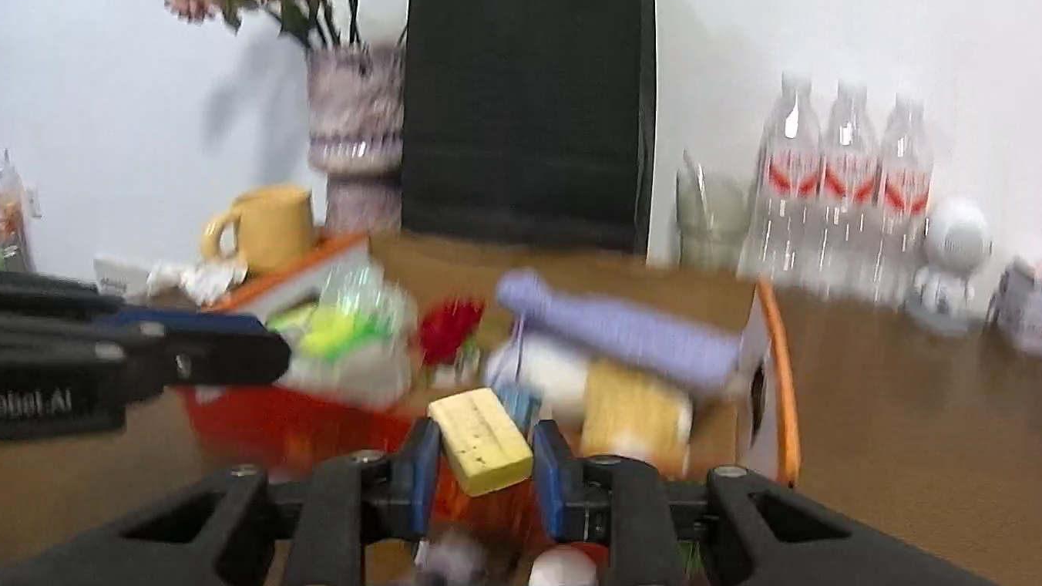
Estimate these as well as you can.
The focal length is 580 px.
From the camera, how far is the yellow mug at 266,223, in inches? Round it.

Depth: 23 in.

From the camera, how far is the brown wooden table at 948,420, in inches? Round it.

Depth: 13 in.

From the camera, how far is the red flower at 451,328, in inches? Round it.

Depth: 15 in.

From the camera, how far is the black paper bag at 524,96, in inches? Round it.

Depth: 21 in.

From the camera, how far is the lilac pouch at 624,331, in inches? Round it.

Depth: 12 in.

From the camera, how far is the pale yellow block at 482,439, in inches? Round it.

Depth: 6 in.

